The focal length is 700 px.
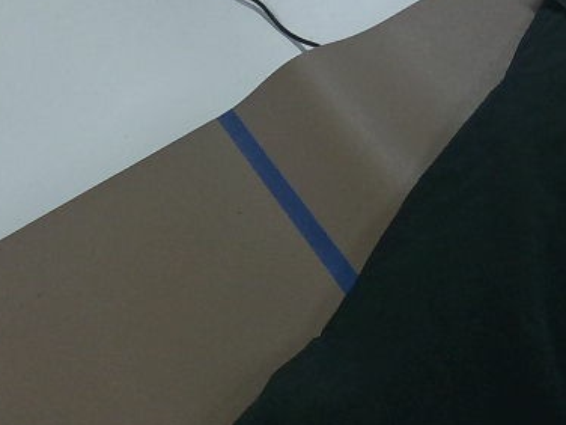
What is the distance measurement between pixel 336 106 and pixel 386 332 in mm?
131

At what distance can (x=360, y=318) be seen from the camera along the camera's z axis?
0.313 metres

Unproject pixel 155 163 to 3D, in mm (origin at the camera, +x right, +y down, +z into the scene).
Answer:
(-68, -26, 375)

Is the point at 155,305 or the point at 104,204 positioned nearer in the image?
the point at 155,305

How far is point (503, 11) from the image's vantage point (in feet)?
1.294

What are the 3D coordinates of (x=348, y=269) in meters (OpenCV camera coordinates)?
(0.031, 0.027, 0.332)

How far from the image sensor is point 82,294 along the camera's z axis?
34.5cm

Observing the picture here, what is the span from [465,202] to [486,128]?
0.046 metres

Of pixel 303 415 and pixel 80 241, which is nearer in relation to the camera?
pixel 303 415

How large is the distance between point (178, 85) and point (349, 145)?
0.216 metres

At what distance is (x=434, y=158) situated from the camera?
0.354 meters

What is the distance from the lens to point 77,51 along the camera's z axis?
1.860ft

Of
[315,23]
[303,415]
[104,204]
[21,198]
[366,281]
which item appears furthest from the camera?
[315,23]

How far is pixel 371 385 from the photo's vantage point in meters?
0.293

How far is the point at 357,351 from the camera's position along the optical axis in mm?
304

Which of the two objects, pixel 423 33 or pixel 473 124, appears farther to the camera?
pixel 423 33

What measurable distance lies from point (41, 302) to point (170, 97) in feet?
0.752

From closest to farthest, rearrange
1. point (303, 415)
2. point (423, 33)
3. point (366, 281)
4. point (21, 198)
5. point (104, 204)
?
point (303, 415) → point (366, 281) → point (104, 204) → point (423, 33) → point (21, 198)

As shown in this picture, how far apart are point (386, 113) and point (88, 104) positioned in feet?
0.872

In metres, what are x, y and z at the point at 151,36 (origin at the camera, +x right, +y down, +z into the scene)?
(-0.107, -0.142, 0.564)

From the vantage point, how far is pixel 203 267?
34.3 centimetres

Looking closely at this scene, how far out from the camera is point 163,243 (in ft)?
1.155

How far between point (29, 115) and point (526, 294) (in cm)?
39.6
